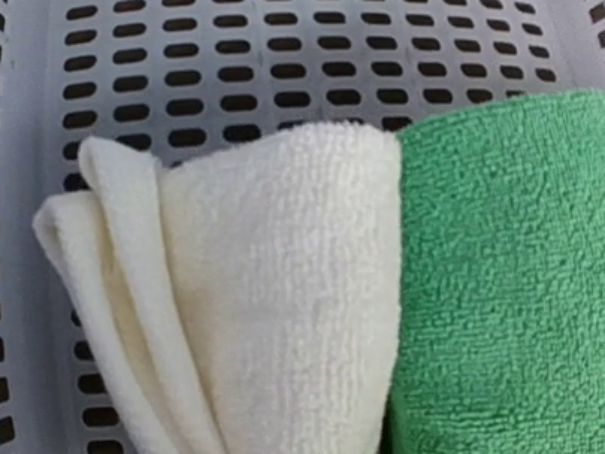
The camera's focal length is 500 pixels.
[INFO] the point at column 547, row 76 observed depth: 17.2 cm
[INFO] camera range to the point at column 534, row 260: 8.3 cm
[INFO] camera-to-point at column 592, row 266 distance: 8.0 cm
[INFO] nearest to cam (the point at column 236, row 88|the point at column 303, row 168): the point at column 303, row 168
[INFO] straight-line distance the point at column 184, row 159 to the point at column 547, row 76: 13.7 cm
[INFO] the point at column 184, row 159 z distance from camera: 14.3 cm
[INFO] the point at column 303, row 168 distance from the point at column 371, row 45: 9.5 cm
